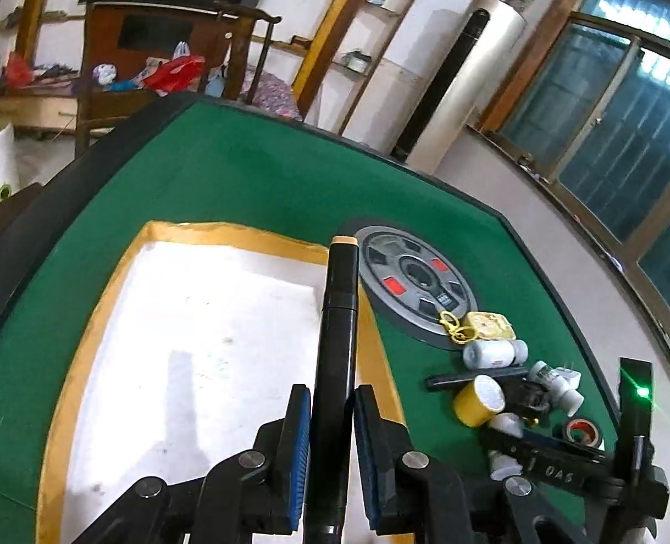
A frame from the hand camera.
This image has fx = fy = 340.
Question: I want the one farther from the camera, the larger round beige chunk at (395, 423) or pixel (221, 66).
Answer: I can't answer that: there isn't a larger round beige chunk in the photo.

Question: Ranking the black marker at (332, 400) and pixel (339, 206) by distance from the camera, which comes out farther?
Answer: Pixel (339, 206)

